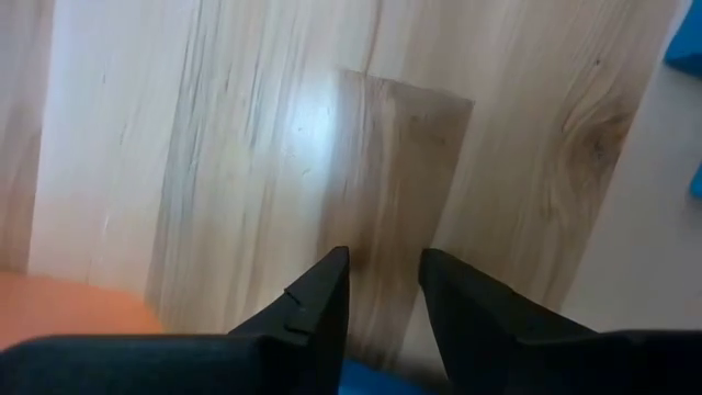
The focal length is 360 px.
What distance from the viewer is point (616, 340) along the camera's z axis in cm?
3.7

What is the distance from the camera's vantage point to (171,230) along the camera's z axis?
0.375 ft

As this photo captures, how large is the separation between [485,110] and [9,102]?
0.485ft

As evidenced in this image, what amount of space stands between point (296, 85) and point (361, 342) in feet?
0.271

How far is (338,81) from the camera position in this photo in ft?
0.337

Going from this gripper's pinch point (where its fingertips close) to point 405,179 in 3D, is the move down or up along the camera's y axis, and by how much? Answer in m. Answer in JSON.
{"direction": "up", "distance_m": 0.025}

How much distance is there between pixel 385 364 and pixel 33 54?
0.484 feet

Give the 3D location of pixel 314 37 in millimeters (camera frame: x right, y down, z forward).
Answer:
(-11, -47, 101)

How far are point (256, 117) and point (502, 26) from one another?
0.244 ft

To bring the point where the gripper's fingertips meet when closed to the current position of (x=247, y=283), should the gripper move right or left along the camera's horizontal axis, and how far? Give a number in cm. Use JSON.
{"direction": "left", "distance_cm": 4.5}

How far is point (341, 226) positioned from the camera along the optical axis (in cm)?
10.9

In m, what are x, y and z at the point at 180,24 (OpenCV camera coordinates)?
(-0.051, -0.052, 0.104)

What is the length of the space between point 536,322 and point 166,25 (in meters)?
0.122

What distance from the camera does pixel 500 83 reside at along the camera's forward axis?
0.324 feet

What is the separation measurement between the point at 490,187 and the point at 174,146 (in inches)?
3.81

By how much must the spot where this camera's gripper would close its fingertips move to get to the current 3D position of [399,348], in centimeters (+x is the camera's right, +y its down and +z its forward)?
(0.4, 2.8, 0.4)

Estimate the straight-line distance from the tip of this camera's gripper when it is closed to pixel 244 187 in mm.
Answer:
50

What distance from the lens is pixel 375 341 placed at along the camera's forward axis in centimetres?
11.4

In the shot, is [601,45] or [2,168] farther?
[2,168]

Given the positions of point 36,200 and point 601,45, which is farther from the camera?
point 36,200

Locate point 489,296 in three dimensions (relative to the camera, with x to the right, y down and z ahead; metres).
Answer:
(0.027, 0.019, 0.071)

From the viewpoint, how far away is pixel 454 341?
7.9 centimetres

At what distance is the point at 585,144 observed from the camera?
99 millimetres

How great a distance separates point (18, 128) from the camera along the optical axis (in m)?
0.113
